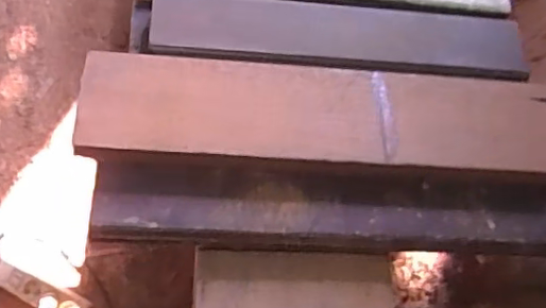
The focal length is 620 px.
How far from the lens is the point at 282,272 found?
0.63 m

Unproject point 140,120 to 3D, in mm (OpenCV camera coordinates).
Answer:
(-126, -32, 585)

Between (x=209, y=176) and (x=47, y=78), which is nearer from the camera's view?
(x=209, y=176)

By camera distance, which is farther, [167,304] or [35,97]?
[35,97]

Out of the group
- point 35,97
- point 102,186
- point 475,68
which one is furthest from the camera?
point 35,97

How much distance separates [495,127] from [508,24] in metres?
0.14

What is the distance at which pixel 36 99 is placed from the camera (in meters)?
1.42

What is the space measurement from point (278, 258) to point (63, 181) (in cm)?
87.2

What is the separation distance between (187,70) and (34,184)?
2.826 feet

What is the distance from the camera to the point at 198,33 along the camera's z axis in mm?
652

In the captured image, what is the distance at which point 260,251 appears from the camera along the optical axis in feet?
2.08

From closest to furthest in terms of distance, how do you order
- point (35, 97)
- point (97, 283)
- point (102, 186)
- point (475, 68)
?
1. point (102, 186)
2. point (475, 68)
3. point (97, 283)
4. point (35, 97)

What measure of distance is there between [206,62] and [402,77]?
210 millimetres

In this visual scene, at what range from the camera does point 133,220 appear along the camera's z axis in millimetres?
585

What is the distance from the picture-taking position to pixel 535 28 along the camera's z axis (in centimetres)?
116.1

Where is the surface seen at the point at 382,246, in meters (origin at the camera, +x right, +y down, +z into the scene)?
(0.111, 0.094, 0.627)

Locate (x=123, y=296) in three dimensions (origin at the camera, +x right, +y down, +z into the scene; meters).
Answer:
(-0.309, 0.296, 1.272)

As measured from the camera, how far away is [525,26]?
1.18 metres

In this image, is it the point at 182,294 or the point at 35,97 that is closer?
the point at 182,294

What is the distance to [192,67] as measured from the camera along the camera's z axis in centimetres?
63.3

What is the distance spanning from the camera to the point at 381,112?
2.099 feet

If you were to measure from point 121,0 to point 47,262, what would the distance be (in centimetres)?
69.9

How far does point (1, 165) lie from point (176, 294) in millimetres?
485
